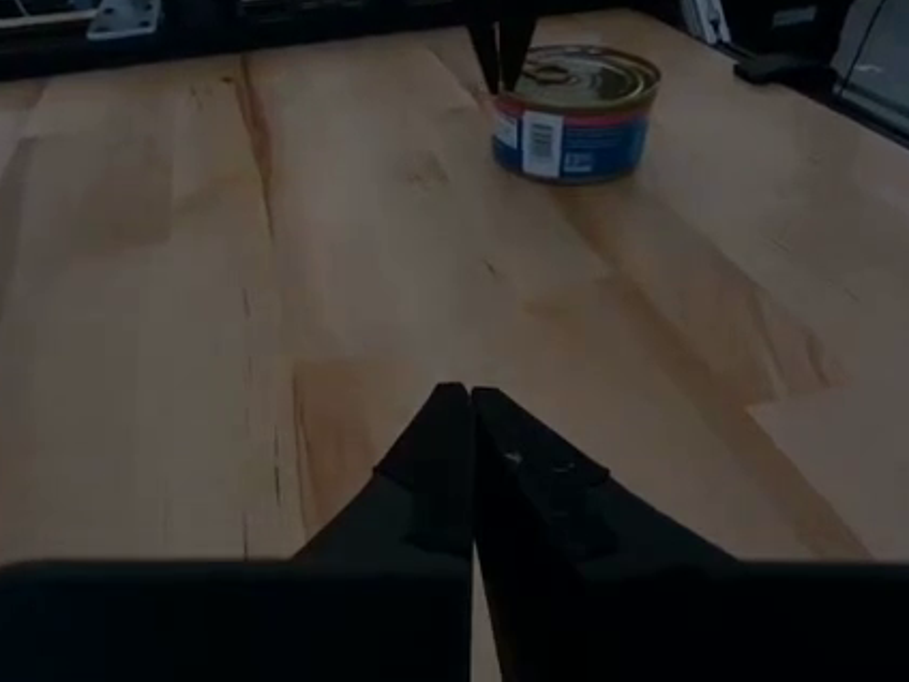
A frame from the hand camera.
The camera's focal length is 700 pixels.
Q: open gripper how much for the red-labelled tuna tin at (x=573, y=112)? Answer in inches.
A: 2.8 in
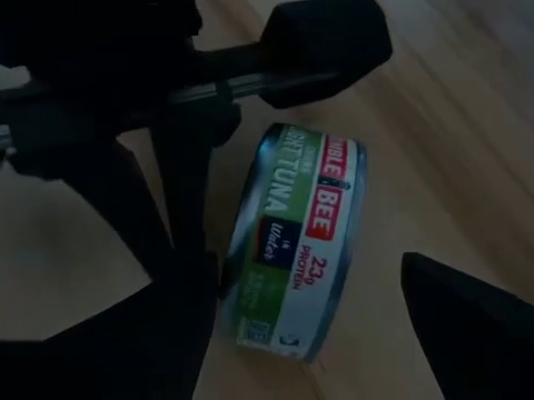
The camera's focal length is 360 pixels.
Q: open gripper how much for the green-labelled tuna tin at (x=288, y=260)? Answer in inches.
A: 1.4 in
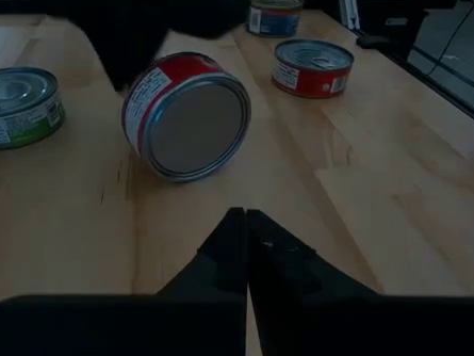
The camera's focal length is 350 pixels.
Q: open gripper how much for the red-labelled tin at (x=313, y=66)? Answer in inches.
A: 2.9 in
